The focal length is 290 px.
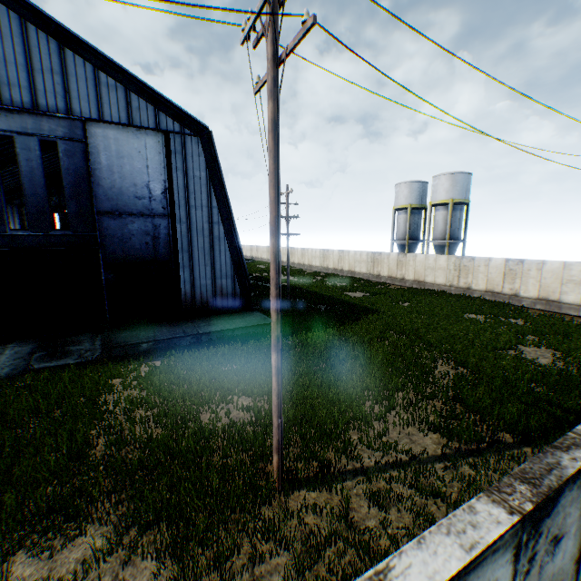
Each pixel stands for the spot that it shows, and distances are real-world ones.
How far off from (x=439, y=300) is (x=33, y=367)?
2575 centimetres

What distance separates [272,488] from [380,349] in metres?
8.64

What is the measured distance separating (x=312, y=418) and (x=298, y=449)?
1.11m

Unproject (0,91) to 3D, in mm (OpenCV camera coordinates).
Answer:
(-12699, -8724, 12719)

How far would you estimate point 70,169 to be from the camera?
14102mm

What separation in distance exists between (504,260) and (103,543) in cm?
2840

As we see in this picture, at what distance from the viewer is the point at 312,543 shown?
17.0ft

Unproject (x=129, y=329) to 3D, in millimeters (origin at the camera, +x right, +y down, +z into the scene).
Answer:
(-8641, 2118, 15578)

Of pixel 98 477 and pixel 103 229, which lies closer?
pixel 98 477

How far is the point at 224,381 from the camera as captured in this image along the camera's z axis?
10961 millimetres

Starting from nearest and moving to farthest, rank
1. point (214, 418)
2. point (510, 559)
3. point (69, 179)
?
point (510, 559) → point (214, 418) → point (69, 179)

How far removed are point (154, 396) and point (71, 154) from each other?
493 inches

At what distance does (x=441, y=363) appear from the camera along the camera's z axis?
40.7 ft

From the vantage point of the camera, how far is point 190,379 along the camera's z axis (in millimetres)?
10922

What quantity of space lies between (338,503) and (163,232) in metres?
15.4

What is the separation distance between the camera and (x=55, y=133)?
13.7m

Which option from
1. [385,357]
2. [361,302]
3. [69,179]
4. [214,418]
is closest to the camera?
[214,418]

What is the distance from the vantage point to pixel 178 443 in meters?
7.28

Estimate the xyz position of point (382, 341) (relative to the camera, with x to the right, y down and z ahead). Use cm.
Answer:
(469, 261, 1479)

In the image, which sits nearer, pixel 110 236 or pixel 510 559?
pixel 510 559

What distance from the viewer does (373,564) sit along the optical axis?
495 centimetres

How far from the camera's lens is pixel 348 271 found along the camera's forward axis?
41.0 metres
